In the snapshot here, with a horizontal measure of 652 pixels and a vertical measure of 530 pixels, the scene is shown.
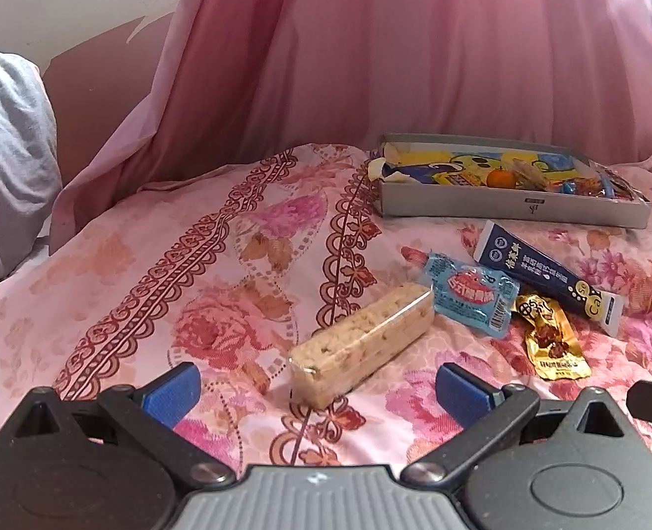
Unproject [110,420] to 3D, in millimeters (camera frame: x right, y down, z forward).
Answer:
(-53, 38, 73)

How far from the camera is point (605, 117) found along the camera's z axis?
54.7 cm

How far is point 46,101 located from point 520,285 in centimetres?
69.9

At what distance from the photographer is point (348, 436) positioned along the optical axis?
7.79 inches

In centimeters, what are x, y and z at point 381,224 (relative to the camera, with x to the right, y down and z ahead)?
(5.5, -4.0, 36.1)

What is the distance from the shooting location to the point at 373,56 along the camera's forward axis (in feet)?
2.007

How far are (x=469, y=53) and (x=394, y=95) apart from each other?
17.2cm

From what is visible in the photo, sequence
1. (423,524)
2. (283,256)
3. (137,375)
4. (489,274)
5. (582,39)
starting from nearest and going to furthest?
(423,524) → (137,375) → (489,274) → (283,256) → (582,39)

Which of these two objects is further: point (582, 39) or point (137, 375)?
point (582, 39)

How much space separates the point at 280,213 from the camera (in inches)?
15.05

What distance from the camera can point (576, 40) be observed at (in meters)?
0.512

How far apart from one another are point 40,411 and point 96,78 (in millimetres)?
982

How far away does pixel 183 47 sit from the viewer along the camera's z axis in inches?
16.42

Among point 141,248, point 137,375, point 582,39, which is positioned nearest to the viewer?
point 137,375

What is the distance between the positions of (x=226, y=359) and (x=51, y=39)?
109.6 centimetres

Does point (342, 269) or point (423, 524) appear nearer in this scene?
point (423, 524)

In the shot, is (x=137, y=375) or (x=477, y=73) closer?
(x=137, y=375)

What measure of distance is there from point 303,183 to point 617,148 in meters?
0.637

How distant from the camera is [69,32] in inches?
26.33

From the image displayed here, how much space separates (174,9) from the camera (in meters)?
0.636

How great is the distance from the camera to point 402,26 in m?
0.576

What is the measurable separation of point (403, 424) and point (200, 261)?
25.8 centimetres

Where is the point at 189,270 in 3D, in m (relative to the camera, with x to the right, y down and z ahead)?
(-0.134, 0.005, 0.345)
